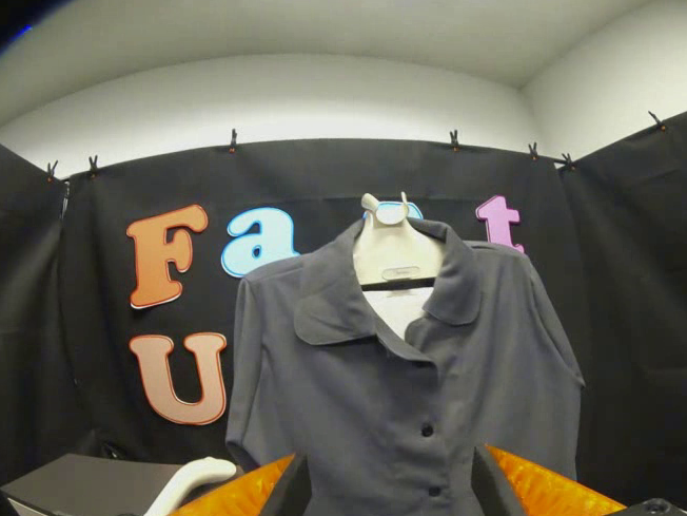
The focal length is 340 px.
> Which lies at the greater depth: point (x=538, y=446) or point (x=397, y=179)?
Point (x=397, y=179).
> What is the distance between the camera and point (x=194, y=222)?
1.043 m.
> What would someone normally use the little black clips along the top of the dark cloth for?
They are used to hold fabric or other thin material in place.
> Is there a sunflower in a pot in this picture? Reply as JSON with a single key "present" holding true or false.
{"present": false}
> What's the range from the camera to the white dress form located at (x=394, y=244)?
0.442 m.
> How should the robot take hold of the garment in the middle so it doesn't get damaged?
Gently by the fabric, without pulling the buttons
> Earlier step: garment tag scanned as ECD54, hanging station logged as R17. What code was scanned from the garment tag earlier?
ECD54
